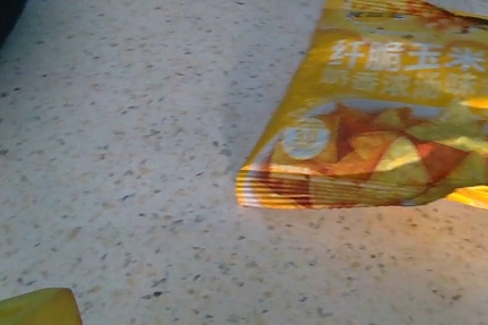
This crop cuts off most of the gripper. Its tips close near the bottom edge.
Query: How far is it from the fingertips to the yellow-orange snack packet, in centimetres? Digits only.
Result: 11.7
